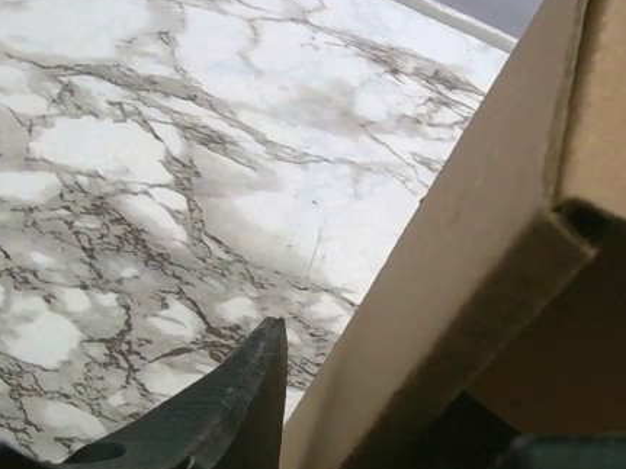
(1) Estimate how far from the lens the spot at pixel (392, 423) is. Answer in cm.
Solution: around 7.9 centimetres
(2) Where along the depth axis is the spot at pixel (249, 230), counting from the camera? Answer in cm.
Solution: around 27.7 centimetres
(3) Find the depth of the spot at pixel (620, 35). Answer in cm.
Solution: around 6.3 centimetres
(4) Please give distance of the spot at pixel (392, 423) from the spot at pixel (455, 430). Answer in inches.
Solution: around 0.3 inches
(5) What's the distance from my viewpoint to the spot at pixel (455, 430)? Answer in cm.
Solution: around 8.0 centimetres
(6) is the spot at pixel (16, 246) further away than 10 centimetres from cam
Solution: yes
